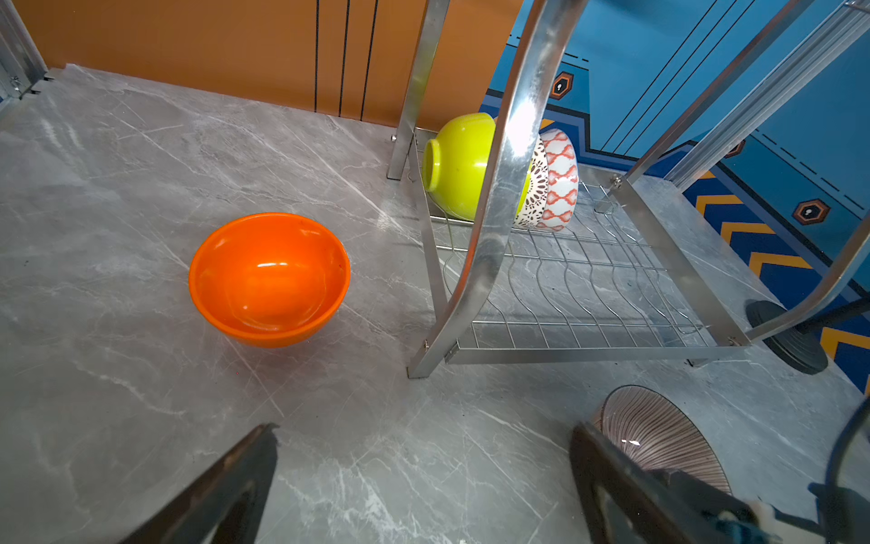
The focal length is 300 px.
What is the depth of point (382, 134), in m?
0.485
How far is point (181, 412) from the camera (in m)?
0.214
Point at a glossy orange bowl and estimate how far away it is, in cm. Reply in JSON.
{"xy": [268, 278], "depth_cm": 26.4}
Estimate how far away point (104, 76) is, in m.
0.375
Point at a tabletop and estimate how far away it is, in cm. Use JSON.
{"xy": [118, 329], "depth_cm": 23.1}
